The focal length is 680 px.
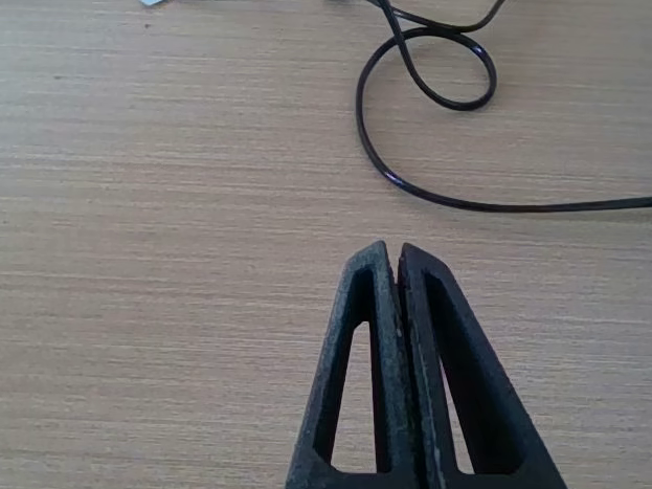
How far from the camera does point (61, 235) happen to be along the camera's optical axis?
1.066ft

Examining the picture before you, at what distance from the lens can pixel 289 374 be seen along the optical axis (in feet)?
0.942

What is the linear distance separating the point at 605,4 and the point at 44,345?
0.398 m

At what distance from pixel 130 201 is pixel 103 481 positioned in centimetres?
13.9

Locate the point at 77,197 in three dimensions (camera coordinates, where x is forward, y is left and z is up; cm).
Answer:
(33.9, 12.3, 2.3)

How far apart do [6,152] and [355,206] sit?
0.182m

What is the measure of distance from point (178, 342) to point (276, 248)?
0.066 metres

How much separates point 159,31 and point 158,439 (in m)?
0.253

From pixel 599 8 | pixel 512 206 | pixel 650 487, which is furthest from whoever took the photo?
pixel 599 8

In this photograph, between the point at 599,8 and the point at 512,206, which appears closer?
the point at 512,206

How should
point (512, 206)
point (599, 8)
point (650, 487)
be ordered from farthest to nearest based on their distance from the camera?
point (599, 8) → point (512, 206) → point (650, 487)

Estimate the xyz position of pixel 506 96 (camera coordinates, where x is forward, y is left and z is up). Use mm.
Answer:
(394, -104, 85)

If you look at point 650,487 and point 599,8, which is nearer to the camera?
point 650,487

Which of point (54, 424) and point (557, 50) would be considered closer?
point (54, 424)

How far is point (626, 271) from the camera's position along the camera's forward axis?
0.327m

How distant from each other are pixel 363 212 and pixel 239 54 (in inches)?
5.25

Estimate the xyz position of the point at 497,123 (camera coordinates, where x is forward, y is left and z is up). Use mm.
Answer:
(382, -97, 68)

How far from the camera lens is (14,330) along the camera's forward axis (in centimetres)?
29.4

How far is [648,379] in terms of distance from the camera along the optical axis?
0.963 feet

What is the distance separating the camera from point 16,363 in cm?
28.5

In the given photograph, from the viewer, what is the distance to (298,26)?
1.382ft

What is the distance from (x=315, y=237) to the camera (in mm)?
330

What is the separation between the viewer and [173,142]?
0.362 metres
